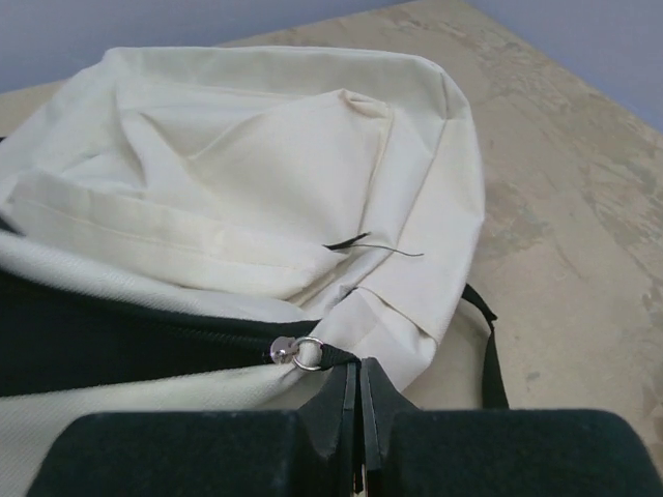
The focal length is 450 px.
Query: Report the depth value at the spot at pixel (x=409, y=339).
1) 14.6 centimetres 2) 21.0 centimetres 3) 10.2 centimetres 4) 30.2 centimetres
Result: 2)
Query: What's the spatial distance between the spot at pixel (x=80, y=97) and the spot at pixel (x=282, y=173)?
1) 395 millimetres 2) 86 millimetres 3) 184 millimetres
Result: 3)
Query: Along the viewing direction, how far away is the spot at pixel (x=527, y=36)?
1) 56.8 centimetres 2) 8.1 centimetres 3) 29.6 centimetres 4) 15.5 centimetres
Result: 1)
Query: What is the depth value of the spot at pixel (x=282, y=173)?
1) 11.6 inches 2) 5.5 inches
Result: 1)
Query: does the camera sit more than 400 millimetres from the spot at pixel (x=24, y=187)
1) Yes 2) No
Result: 2)
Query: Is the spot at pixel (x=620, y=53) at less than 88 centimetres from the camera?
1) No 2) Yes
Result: 2)
